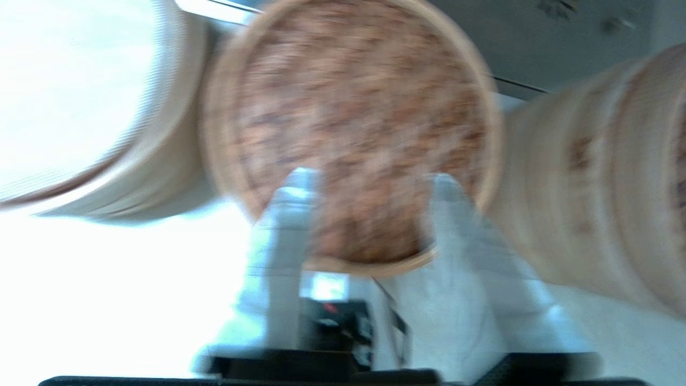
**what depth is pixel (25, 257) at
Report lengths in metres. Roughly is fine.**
0.37

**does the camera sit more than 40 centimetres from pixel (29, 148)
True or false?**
False

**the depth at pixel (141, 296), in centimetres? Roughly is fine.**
40

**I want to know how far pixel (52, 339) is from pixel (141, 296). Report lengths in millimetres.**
98

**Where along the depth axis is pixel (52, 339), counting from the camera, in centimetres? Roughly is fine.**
38

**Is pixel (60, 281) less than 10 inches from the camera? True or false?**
False

